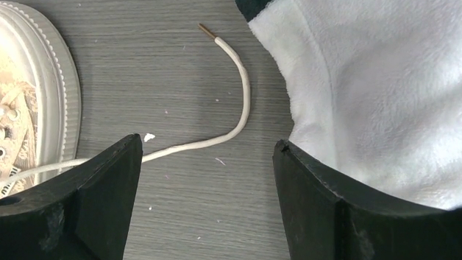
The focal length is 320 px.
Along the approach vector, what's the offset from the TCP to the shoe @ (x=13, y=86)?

About 89mm along the axis.

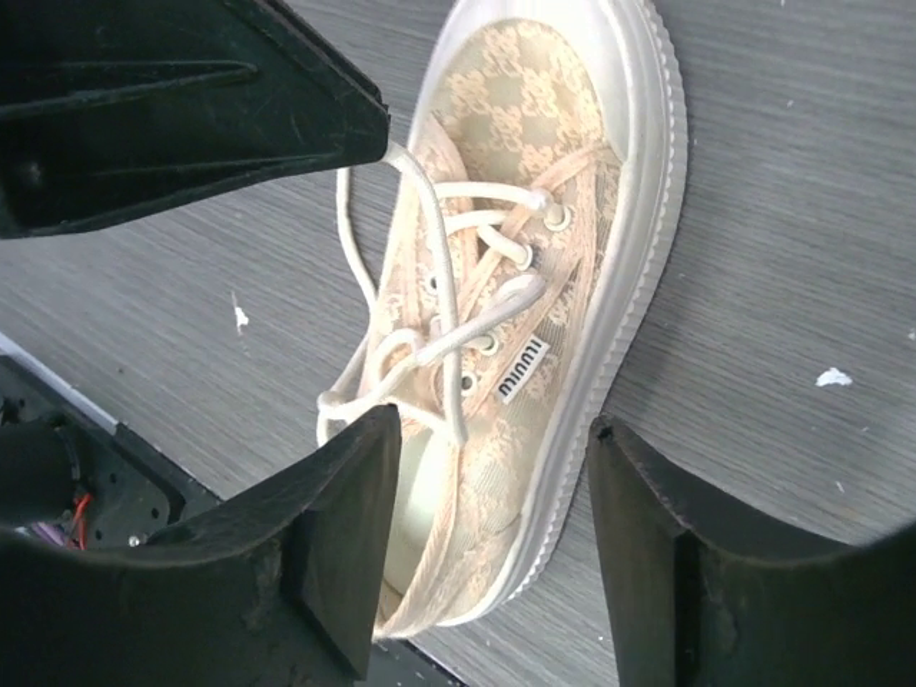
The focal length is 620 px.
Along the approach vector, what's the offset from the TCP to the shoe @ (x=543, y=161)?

About 108mm along the axis.

